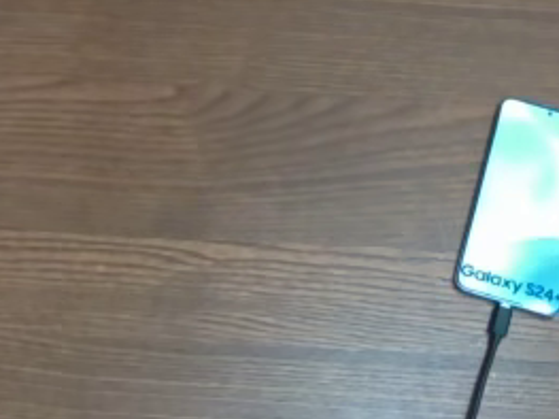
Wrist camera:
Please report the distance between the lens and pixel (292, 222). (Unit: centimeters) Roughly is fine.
49 cm
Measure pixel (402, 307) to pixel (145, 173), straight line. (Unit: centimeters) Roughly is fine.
20 cm
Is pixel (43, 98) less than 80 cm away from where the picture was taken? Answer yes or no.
Yes
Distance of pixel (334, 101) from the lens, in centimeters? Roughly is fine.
53 cm
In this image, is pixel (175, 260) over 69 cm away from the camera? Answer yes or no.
No
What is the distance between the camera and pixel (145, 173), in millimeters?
505 mm
